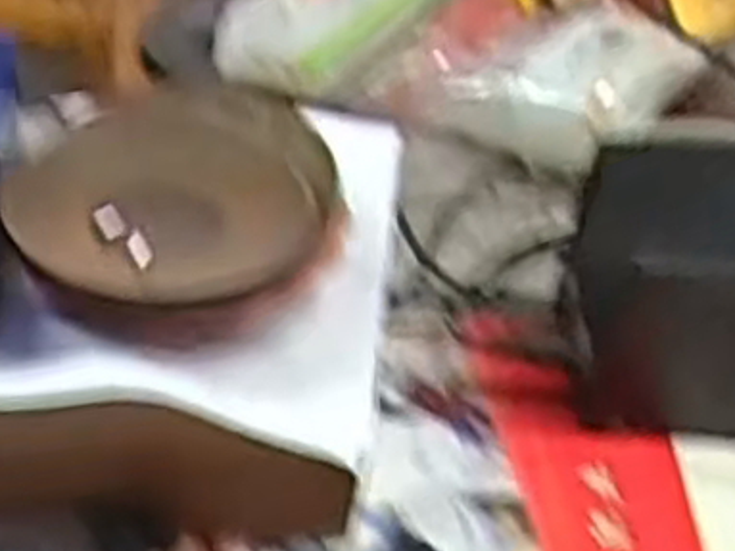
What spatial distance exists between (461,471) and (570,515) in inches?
1.91

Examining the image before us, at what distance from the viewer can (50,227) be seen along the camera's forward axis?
0.507 metres

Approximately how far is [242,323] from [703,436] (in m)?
0.249

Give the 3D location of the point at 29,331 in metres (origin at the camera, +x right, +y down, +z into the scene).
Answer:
(-0.122, 0.020, 0.492)

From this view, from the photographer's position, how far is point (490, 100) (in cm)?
76.0

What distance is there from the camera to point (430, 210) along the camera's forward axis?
742mm

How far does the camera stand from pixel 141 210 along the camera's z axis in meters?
0.518

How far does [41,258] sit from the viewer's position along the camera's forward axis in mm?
493

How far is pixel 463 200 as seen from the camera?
75.2cm

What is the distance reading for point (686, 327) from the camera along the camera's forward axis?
0.630 metres

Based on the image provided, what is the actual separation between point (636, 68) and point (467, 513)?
0.887 feet

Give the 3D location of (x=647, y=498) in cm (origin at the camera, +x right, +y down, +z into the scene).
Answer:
(11.7, 9.5, 61.5)

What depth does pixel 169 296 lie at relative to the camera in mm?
493

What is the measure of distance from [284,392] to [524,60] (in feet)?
1.039

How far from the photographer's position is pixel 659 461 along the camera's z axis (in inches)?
24.89

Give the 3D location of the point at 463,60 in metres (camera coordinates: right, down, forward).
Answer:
(0.049, -0.116, 0.779)
